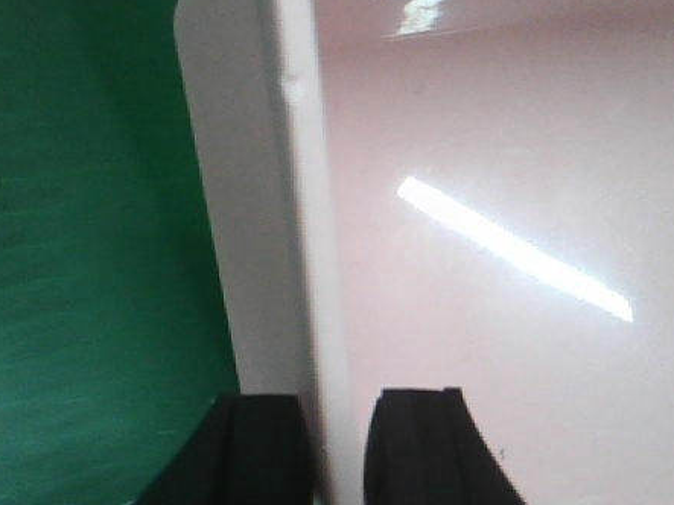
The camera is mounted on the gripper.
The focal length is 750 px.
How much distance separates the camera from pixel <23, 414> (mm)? around 310 millimetres
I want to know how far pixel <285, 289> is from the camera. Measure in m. around 0.119 metres
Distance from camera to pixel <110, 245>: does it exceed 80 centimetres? no
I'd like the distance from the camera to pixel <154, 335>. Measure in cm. around 33.9 centimetres
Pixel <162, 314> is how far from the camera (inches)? around 13.5 inches
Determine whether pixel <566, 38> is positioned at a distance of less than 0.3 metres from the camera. yes
